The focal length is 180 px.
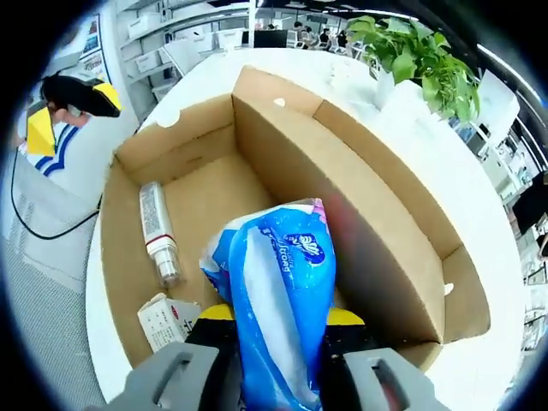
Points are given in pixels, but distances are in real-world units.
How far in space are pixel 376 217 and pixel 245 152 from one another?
17.1 centimetres

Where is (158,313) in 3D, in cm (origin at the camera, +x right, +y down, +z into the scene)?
(-7.5, 5.8, 8.1)

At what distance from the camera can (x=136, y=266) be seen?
0.361ft

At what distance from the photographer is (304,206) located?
102 mm

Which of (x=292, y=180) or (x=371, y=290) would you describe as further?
(x=292, y=180)

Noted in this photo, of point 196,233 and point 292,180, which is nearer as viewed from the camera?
point 292,180

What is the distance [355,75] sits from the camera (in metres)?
0.56

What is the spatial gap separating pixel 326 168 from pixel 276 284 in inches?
3.15

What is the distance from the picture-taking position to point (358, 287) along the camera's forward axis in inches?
4.67

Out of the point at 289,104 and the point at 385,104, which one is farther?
the point at 385,104

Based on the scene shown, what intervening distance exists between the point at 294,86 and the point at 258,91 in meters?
0.06

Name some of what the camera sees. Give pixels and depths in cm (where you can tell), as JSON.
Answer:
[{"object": "tube-shaped bottle", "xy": [158, 231], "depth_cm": 14.3}, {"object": "small white carton", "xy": [167, 321], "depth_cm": 8.0}, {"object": "potted plant", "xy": [411, 56]}, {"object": "open cardboard shoe box", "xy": [282, 145], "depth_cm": 13.3}]

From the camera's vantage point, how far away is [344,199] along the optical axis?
0.10 m

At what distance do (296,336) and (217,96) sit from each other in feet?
0.73

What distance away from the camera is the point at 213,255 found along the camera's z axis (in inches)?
3.88

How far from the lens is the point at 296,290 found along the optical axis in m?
0.07

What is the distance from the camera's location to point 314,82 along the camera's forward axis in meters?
0.42

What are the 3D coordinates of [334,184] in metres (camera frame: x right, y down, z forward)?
(0.032, -0.021, 0.104)
